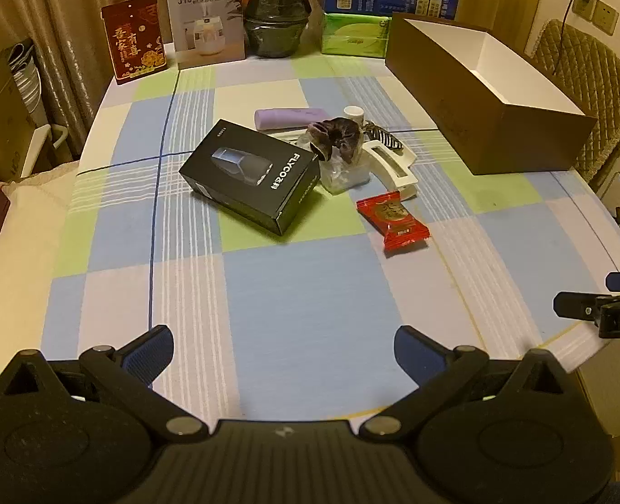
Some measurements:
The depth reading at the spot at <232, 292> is 30 cm.
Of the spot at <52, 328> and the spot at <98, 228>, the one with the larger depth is the spot at <98, 228>.
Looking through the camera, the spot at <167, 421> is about 6 cm away.
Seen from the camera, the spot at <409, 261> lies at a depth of 33 cm.
